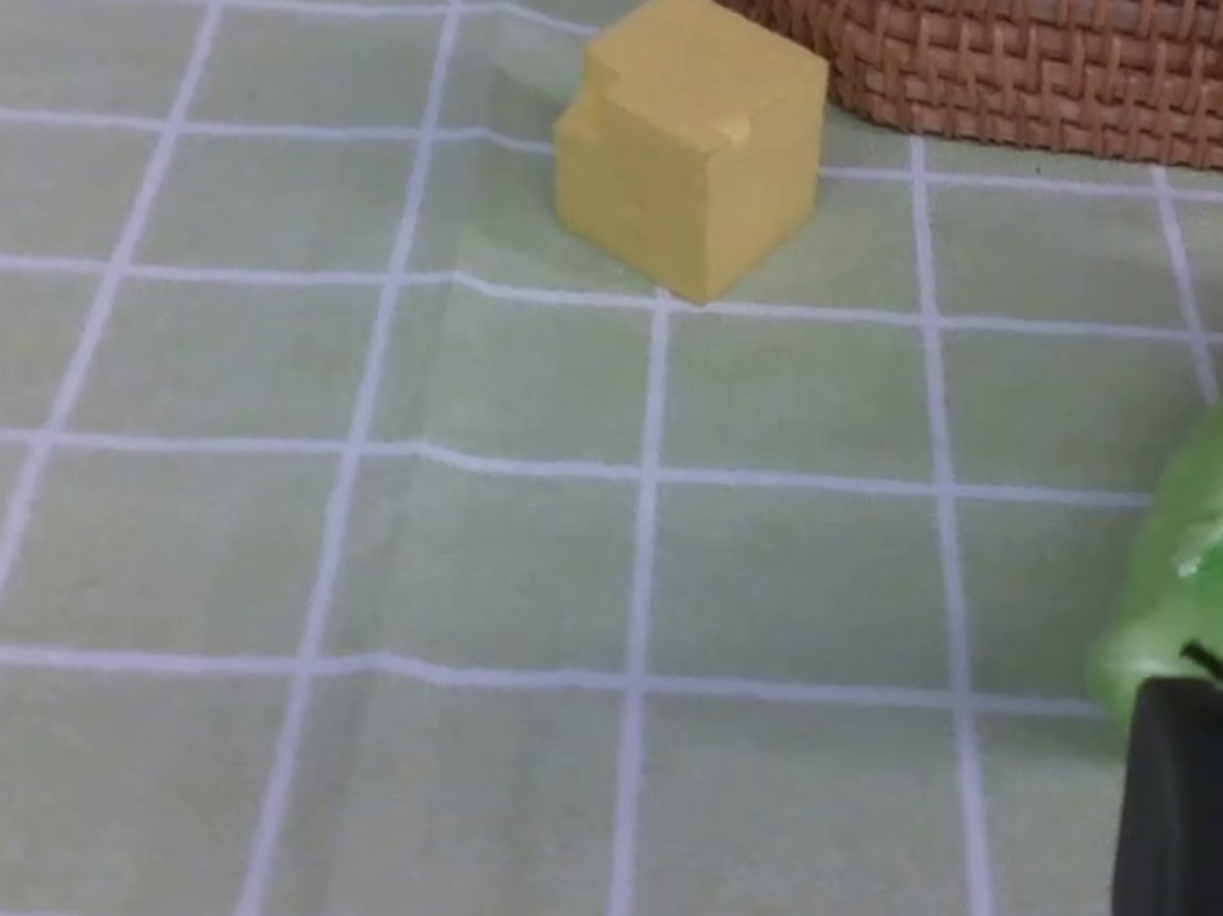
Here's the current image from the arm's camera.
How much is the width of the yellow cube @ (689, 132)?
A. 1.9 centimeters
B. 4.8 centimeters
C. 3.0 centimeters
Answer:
B
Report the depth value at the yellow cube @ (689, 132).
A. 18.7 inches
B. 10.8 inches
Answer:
B
